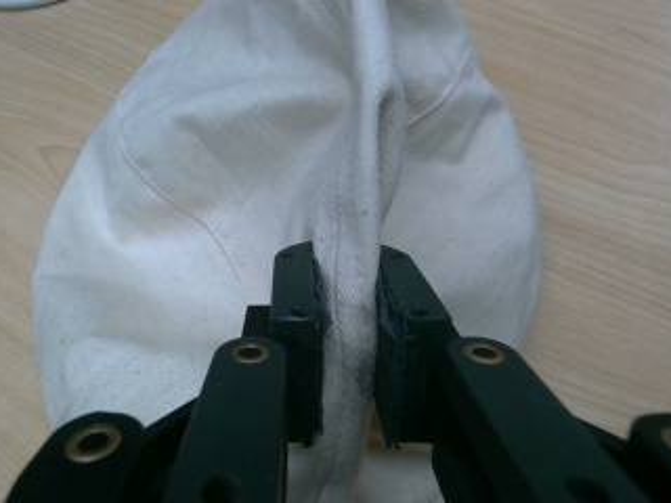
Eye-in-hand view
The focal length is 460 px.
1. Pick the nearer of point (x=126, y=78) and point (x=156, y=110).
point (x=156, y=110)
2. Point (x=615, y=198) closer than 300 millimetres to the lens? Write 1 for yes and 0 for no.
1
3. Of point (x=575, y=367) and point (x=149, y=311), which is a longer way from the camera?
point (x=575, y=367)
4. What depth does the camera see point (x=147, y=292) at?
153 millimetres
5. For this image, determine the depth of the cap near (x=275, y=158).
159 millimetres
